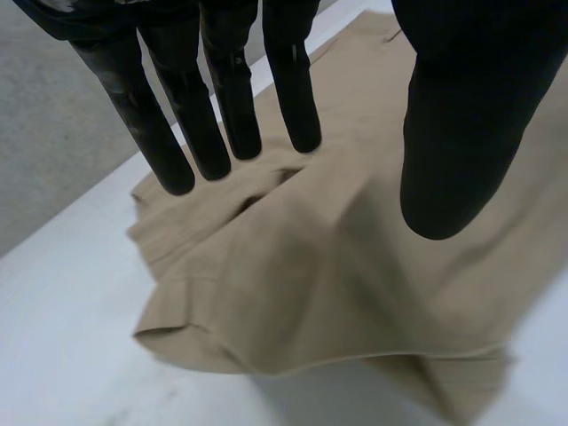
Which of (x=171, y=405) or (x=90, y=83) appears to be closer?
(x=171, y=405)

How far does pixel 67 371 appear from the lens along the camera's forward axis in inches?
11.40

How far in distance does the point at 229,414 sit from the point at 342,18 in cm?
74.7

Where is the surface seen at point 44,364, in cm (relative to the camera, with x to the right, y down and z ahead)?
(-21.8, 13.5, 31.4)

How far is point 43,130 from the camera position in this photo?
2.061 feet

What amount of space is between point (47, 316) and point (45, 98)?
432 millimetres

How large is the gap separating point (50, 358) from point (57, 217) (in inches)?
16.81

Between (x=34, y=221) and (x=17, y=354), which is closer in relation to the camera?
(x=17, y=354)

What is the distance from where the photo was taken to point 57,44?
60.3 centimetres

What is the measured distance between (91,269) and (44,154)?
0.357 meters

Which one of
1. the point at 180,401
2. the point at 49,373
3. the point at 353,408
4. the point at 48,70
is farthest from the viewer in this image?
the point at 48,70

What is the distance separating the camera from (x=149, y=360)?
254mm

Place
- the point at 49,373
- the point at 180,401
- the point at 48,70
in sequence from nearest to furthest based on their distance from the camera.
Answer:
the point at 180,401
the point at 49,373
the point at 48,70

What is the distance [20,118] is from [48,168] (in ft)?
0.308

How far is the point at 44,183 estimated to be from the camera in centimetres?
65.2

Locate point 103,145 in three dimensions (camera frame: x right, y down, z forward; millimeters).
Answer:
(-360, -139, 688)

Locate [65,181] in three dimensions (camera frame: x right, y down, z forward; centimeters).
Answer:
(-42.6, -6.7, 67.0)

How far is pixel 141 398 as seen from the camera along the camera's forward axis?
0.232 meters

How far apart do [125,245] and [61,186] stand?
1.172 ft

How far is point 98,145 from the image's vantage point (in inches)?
26.88

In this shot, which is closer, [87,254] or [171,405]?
[171,405]

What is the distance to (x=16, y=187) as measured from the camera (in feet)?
2.069

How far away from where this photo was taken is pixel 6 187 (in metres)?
0.623
